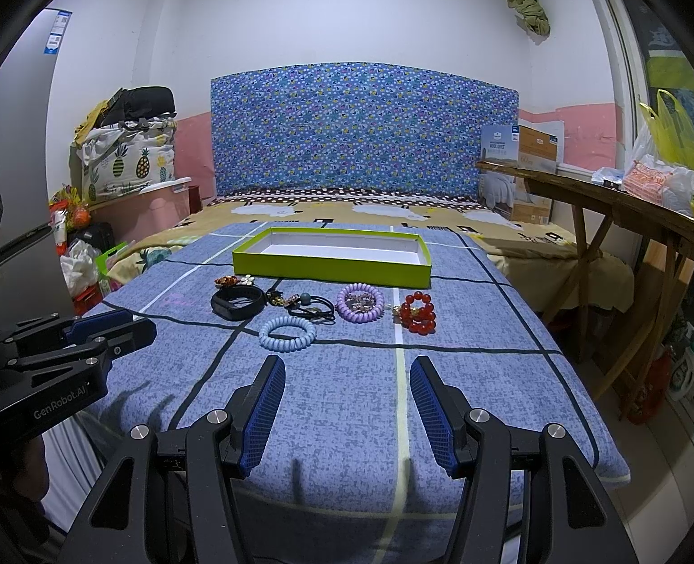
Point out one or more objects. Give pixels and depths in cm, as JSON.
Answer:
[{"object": "blue woven-look checked cloth", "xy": [348, 396], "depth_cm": 18.8}, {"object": "lime-green shallow rectangular tray", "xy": [332, 266], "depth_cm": 36.0}]

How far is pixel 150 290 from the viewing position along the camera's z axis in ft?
1.087

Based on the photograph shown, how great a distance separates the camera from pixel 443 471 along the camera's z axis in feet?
0.425

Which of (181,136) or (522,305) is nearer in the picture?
(522,305)

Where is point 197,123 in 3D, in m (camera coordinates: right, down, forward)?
(-0.970, -1.046, 1.403)

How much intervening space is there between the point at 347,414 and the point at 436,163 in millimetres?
1663

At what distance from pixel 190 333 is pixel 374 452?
21.0 centimetres

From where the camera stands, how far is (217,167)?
5.069ft

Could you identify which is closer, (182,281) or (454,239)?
(182,281)

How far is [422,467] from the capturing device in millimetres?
133

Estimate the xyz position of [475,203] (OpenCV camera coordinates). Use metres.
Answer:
(0.791, -0.494, 1.537)

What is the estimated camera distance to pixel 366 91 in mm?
1349

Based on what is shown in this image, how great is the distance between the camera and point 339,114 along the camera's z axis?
1415 mm

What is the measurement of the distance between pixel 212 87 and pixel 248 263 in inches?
67.35

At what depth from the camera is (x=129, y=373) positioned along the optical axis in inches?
7.24

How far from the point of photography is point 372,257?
0.453 meters

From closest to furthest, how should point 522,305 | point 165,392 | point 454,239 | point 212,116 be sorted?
point 165,392 < point 522,305 < point 454,239 < point 212,116

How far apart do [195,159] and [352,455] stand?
191.5cm
